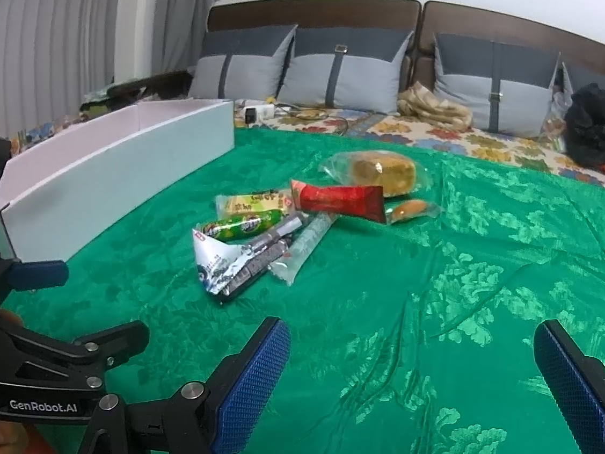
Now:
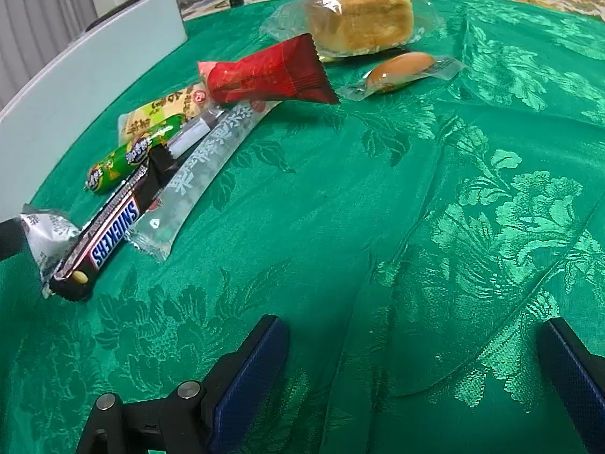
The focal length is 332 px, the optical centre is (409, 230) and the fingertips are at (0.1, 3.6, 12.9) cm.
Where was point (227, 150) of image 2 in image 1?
[318, 238]
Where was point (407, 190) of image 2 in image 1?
[419, 268]
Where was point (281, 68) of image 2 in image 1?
[360, 200]
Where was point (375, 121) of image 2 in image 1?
[398, 236]
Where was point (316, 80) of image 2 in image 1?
[378, 210]
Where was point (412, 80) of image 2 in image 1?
[415, 216]
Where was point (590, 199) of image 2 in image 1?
[507, 274]
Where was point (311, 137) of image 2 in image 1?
[365, 240]
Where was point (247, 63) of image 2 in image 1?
[333, 191]
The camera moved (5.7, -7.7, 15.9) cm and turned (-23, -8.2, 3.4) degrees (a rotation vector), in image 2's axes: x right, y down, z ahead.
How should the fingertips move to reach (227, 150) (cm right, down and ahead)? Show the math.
Same point in image 1: (318, 238)
Lens distortion: too large to triangulate
Depth by eye ≈ 16.9 cm
Right of the camera ≈ -10.6 cm
Down from the camera ≈ -4.7 cm
Offset = (right, down, depth) - fingertips = (-10.6, -4.7, 16.9) - (0.1, 3.6, 12.9) = (-10.7, -8.3, 4.0) cm
Between the fingers? no
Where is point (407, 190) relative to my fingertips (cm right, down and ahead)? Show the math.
Same point in image 1: (419, 268)
Lens distortion: small
Corrected for the turn = (419, 268) rotated by (23, 8.2, -3.4) degrees = (467, 129)
Disparity in y = 129 - 190 = -61 px
Pixels from centre = 129 - 230 = -101 px
Depth = (focal length × move down - pixels from centre × move ahead) / disparity = (332 × (-7.7) - (-101) × 15.9) / (-61) = (-2556.4 - (-1605.9)) / (-61) = -950.5 / (-61) = 15.6 cm
Right of the camera = (x - centre x) × depth / focal length = (407 - 409) × 15.6 / 332 = -0.1 cm
Down from the camera = (y - centre y) × depth / focal length = (190 - 230) × 15.6 / 332 = -1.9 cm
Offset = (right, down, depth) - fingertips = (-0.1, -1.9, 15.6) - (0.1, 3.6, 12.9) = (-0.2, -5.5, 2.7) cm
Between the fingers? no
